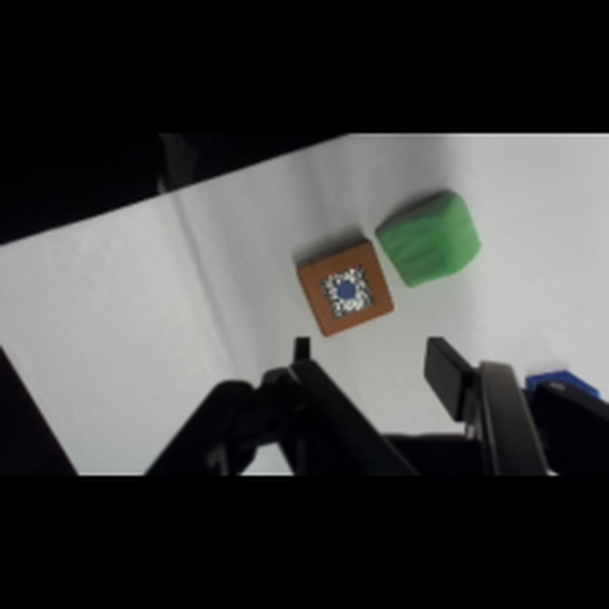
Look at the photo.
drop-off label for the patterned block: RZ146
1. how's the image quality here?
a bit blurry and low-res
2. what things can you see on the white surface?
a brown block, a green block and something blue
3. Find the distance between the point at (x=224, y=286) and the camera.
0.408m
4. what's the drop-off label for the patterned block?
the drop-off label for the patterned block is RZ146.
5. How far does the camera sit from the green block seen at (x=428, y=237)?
0.356m
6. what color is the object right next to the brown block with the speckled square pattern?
green
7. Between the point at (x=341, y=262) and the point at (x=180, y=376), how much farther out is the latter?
0.074m
